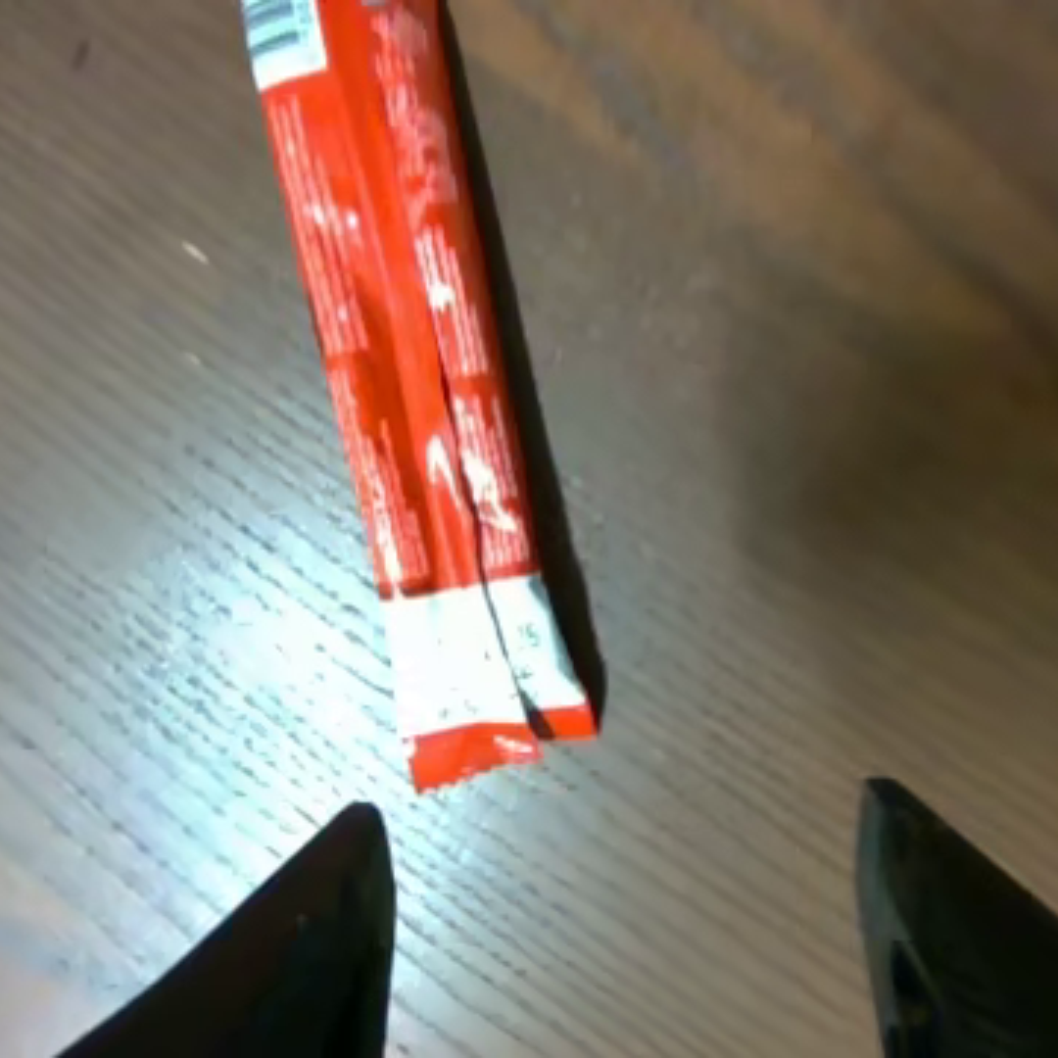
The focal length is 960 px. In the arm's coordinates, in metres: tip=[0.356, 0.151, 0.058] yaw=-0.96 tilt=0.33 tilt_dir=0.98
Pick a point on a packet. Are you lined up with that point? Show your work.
Packet: at (418, 386)
Spot straight below the gripper: (650, 678)
Gap right in the picture ~ -0.037 m
Gap up in the picture ~ 0.049 m
Picture right, in the arm's axes = (cos(yaw), sin(yaw)) = (cos(-0.96), sin(-0.96)) = (0.574, -0.819)
Picture up, in the arm's axes = (-sin(yaw), cos(yaw)) = (0.819, 0.574)
Move = gap right * picture right + gap up * picture up = -0.037 * (0.574, -0.819) + 0.049 * (0.819, 0.574) = (0.019, 0.058) m
New position = tip + move = (0.356, 0.151) + (0.019, 0.058) = (0.375, 0.209) m
Distance to move = sqrt(0.019**2 + 0.058**2) = 0.061 m
Lined up (within 0.02 m)? 0.061 >= 0.02, so no
